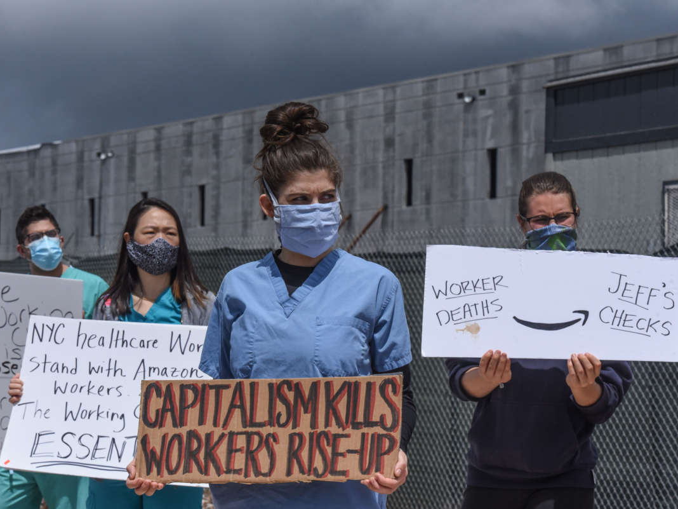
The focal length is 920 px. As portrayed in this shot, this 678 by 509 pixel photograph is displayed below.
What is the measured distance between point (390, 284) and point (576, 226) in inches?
52.7

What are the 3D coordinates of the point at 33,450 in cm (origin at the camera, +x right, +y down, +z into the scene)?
(-144, 92, 434)

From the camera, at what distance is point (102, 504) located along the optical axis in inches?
161

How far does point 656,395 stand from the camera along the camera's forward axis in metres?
6.66

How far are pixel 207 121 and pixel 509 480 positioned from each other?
2781cm

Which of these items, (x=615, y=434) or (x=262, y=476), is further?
(x=615, y=434)

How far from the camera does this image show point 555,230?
11.8ft

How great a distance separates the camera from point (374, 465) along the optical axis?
271 cm

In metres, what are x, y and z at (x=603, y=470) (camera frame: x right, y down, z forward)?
(1.97, 1.61, 6.90)

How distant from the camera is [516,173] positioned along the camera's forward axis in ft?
78.8

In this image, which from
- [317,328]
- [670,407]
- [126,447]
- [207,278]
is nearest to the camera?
[317,328]

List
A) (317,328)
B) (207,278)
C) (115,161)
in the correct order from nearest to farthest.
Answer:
(317,328)
(207,278)
(115,161)

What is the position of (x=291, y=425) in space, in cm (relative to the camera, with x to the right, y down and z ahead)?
(-14, 52, 278)

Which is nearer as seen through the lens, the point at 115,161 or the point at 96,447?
the point at 96,447

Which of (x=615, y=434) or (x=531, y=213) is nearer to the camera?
(x=531, y=213)

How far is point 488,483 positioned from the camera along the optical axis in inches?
140

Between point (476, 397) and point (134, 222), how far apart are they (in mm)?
1984

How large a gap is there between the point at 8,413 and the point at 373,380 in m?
3.19

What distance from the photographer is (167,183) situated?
3129 cm

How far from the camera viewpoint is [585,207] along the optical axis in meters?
21.4

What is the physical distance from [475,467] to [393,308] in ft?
3.63

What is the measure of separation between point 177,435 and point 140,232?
1824 millimetres

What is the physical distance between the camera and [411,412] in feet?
9.59
